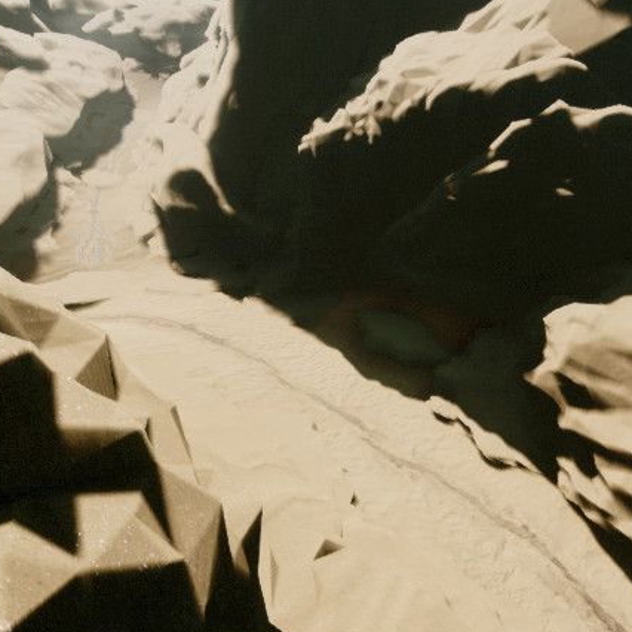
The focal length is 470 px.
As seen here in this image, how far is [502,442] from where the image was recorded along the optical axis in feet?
51.0

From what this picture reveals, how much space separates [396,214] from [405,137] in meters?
3.13

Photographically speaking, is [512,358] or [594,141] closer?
[594,141]

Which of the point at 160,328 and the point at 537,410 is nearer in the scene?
the point at 537,410

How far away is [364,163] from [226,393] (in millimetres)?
9935

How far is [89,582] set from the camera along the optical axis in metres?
1.56

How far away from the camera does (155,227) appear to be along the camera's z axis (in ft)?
91.8

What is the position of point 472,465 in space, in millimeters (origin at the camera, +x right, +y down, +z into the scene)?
(4748, 4581, 15583)

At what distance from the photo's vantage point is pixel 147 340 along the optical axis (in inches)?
738

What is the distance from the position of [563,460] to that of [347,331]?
970 centimetres

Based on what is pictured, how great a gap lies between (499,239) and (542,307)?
7.83 feet

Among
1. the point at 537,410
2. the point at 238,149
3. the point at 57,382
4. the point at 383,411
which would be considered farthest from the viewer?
the point at 238,149

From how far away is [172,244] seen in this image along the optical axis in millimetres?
27112

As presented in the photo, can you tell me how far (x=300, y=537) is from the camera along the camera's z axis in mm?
5232

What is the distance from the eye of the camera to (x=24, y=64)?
3347 cm

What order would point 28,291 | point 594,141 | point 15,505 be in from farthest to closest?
point 594,141 → point 28,291 → point 15,505

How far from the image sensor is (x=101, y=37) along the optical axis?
53239 millimetres

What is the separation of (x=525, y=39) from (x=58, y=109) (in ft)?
107

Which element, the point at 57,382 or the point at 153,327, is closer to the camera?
the point at 57,382

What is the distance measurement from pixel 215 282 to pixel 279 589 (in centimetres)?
2107

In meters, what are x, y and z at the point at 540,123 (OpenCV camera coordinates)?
(6.24, -5.45, 13.87)

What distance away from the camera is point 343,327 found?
21843 mm

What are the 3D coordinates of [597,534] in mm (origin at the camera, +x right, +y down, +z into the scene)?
(7211, 5652, 13518)
